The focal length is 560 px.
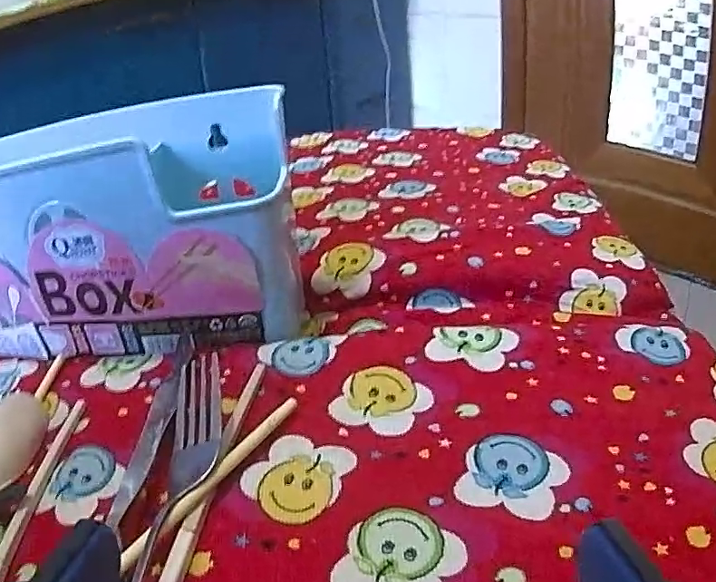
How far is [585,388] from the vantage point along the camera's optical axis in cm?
20.9

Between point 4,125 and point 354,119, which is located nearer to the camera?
point 4,125

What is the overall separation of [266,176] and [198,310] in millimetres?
76

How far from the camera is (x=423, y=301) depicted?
304 millimetres

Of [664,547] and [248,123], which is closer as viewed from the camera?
[664,547]

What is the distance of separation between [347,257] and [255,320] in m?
0.079

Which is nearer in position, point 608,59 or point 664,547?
point 664,547

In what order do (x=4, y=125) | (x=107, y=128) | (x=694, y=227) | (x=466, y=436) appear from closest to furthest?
(x=466, y=436) < (x=107, y=128) < (x=4, y=125) < (x=694, y=227)

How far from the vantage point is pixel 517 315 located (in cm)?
27.8

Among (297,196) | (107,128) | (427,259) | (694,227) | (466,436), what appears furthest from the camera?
(694,227)

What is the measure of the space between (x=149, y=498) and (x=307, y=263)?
0.548ft

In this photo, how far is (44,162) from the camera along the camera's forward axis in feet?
0.665

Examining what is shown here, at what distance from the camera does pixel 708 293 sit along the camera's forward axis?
4.322ft

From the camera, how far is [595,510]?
15.8 cm

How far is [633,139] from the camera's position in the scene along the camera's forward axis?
1.325 meters

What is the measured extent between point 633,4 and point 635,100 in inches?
10.13

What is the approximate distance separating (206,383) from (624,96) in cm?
143.2

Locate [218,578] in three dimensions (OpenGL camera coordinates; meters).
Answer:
(-0.042, -0.086, -0.148)

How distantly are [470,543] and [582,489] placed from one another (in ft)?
0.146

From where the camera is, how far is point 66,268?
9.09 inches

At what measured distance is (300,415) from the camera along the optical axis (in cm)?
20.9

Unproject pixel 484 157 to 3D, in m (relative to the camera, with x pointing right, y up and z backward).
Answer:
(0.108, 0.117, -0.462)

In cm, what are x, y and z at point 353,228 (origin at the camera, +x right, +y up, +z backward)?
(-0.2, 3.8, -34.2)
